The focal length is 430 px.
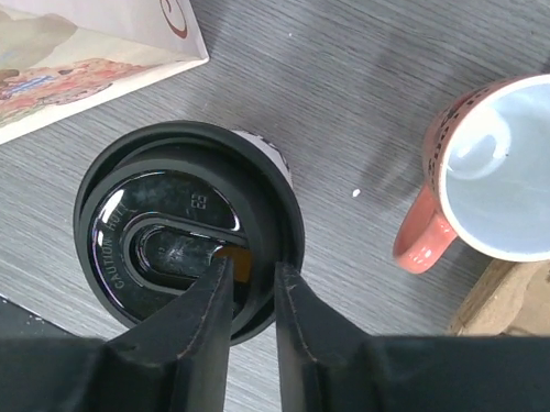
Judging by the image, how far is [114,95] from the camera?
24.8 cm

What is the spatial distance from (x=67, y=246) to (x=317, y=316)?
25.1cm

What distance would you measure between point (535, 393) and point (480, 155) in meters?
0.224

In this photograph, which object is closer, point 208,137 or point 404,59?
point 208,137

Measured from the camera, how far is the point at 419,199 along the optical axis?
214 millimetres

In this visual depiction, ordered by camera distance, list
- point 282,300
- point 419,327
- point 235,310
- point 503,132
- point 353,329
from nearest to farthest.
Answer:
point 353,329 < point 282,300 < point 235,310 < point 503,132 < point 419,327

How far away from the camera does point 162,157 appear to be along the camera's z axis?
137 millimetres

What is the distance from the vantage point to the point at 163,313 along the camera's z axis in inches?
3.69

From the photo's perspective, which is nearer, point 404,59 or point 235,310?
point 235,310

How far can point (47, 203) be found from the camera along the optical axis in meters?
0.285

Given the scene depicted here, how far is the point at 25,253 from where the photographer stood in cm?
29.8

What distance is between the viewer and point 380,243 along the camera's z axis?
26.4 cm

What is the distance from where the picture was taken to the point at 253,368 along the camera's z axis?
298mm

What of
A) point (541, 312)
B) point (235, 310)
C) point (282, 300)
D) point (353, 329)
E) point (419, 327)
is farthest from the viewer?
point (419, 327)

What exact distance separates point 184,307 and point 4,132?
0.692 ft

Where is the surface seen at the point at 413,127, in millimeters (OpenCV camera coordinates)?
(77, -43, 244)

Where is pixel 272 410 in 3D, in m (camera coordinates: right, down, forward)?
(-0.002, 0.148, 0.305)

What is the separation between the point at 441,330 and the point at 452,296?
2.5 cm

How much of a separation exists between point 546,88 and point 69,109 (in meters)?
0.230

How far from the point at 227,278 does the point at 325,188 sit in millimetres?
145

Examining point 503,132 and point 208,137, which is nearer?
point 208,137

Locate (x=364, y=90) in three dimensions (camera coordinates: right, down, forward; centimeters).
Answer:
(4.9, -6.4, 24.2)

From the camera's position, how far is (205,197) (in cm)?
14.2
